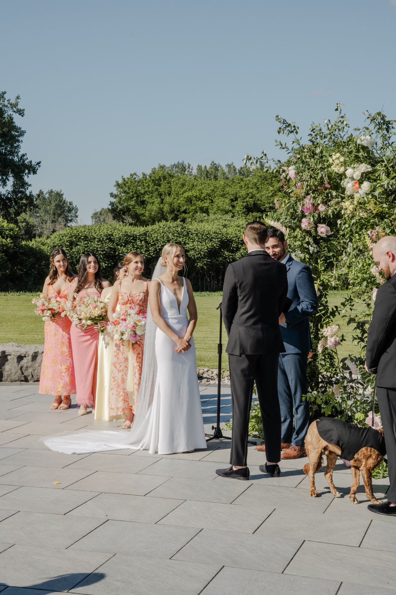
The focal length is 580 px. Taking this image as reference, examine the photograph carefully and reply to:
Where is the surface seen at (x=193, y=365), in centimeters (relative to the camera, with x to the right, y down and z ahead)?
(-5, 70, 604)

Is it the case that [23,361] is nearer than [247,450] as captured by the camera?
No

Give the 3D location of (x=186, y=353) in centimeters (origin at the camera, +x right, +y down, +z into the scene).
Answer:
(-12, 58, 600)

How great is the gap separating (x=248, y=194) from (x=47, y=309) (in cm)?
4859

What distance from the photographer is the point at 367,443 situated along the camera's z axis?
4453mm

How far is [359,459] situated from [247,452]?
3.93 feet

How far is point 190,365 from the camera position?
236 inches

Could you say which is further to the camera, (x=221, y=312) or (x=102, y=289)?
(x=102, y=289)

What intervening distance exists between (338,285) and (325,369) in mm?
907

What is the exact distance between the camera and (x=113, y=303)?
7.26 m

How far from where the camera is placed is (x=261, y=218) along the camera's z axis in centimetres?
686

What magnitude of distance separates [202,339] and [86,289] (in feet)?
26.1

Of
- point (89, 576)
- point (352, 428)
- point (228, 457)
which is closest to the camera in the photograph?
point (89, 576)

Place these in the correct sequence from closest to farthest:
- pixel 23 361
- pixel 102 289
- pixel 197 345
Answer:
pixel 102 289 → pixel 23 361 → pixel 197 345

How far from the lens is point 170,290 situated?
6031 mm

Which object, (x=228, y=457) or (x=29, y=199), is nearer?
(x=228, y=457)

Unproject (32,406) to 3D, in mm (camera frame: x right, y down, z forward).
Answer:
(-2307, 1513, 8086)

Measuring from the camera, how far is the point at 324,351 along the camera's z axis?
614cm

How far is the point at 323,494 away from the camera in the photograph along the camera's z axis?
4.75m

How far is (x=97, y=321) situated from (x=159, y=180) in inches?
2312

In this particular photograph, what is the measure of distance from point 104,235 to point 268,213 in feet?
82.8

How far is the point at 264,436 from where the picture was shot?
5.11 metres

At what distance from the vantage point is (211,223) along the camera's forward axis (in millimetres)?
35000
